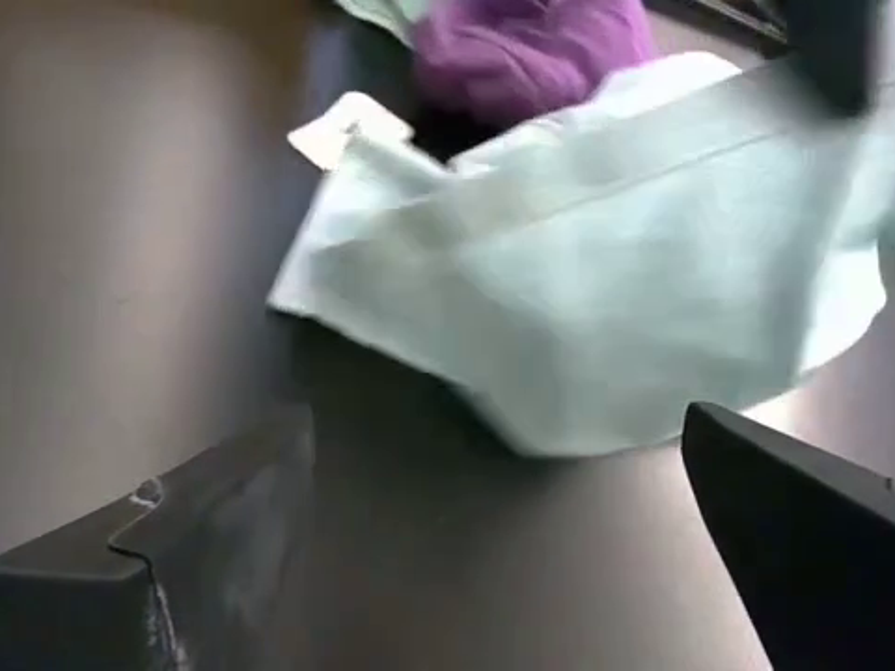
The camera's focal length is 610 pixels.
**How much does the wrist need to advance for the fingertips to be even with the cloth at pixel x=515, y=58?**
8.6 inches

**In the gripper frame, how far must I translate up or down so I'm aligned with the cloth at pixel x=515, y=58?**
up: 3.1 inches

